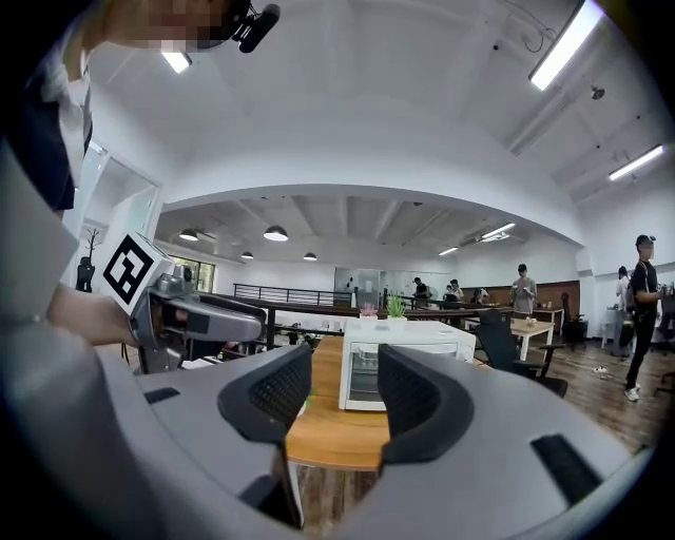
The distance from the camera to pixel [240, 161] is 146 cm.
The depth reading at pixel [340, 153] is 143 cm.
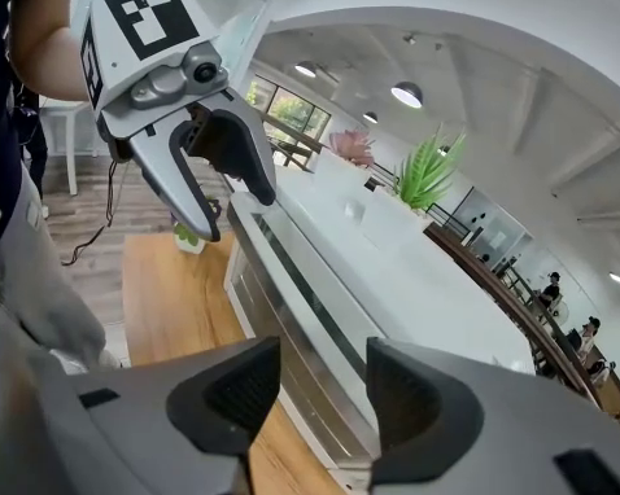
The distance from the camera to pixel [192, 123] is 12 cm.
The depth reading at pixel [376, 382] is 7 cm.
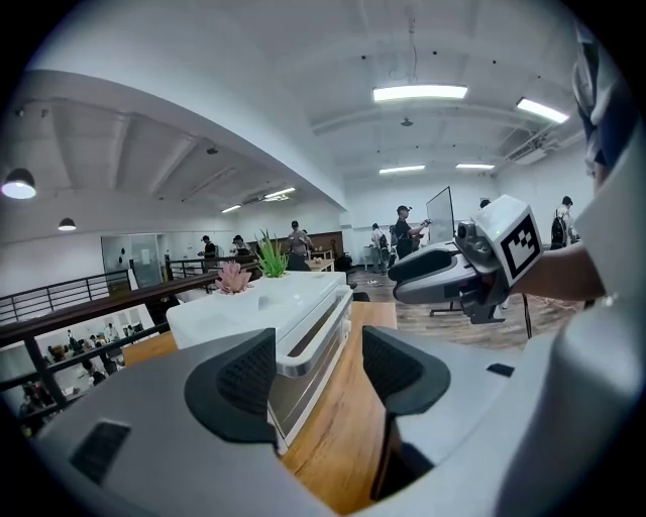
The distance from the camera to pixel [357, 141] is 315 cm.
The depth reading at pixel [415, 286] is 16 cm.
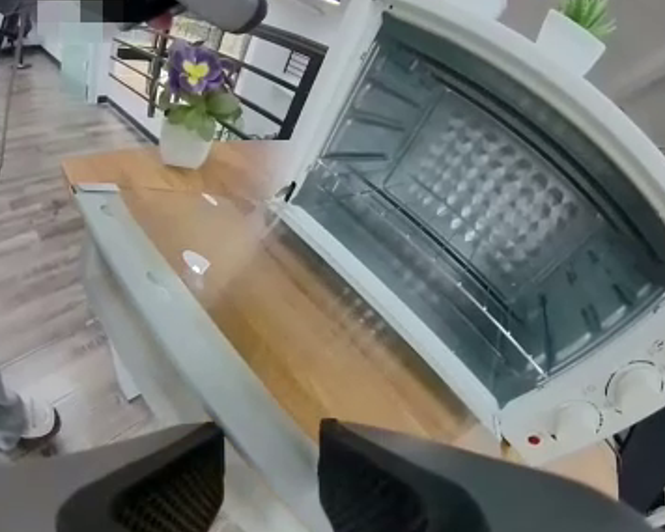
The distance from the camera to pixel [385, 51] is 24 cm.
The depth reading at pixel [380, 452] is 7 cm.
